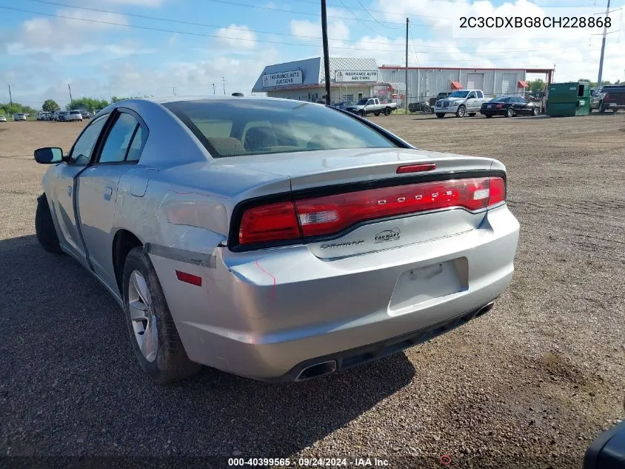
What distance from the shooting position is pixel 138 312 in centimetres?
280

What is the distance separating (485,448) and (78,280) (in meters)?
3.73

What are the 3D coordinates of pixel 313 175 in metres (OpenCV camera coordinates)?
(0.00, -0.25, 2.08)

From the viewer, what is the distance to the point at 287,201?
2039 millimetres

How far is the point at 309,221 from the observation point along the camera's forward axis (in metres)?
2.06

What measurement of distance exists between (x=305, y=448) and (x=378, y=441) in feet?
1.10

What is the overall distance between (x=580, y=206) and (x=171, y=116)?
586 cm

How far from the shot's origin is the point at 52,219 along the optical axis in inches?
195

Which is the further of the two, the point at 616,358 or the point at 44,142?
the point at 44,142

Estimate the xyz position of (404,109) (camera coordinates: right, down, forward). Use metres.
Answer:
(11.15, -15.13, 59.65)

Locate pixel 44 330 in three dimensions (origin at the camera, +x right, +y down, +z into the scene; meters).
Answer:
(-1.89, 0.67, 3.47)

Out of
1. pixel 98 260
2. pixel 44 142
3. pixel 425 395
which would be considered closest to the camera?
pixel 425 395

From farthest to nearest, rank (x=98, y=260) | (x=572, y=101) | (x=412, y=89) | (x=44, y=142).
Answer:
(x=412, y=89) → (x=572, y=101) → (x=44, y=142) → (x=98, y=260)

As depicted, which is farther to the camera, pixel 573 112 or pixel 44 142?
pixel 573 112

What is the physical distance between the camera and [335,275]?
6.57 ft

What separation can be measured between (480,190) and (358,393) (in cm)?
126

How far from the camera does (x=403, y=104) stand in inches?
2556

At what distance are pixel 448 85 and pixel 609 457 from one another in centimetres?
7718

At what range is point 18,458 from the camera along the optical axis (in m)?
2.19

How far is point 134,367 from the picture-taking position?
2.95 meters

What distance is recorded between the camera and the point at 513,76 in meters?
75.4

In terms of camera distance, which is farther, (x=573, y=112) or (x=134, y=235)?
(x=573, y=112)

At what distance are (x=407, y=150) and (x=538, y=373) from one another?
4.80ft
